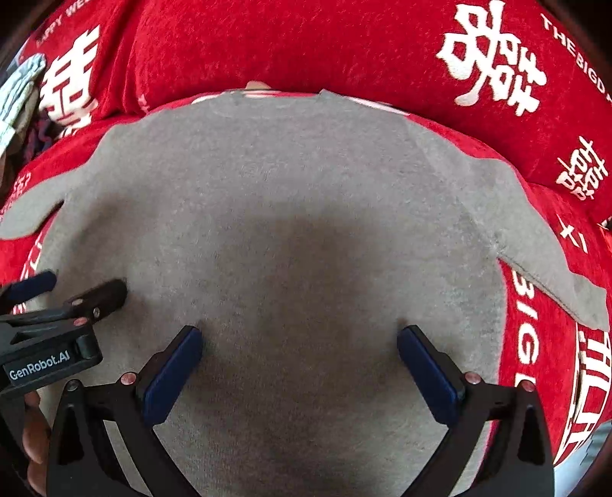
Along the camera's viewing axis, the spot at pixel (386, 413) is 9.5 cm out.
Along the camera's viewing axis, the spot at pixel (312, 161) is 17.6 cm out.
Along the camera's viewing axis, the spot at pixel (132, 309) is 11.7 cm out.
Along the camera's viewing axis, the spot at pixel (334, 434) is 9.1 cm out.
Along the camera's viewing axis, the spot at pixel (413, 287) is 12.4 cm out.
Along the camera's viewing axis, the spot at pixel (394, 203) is 15.3 cm out.
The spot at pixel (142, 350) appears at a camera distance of 10.7 cm.
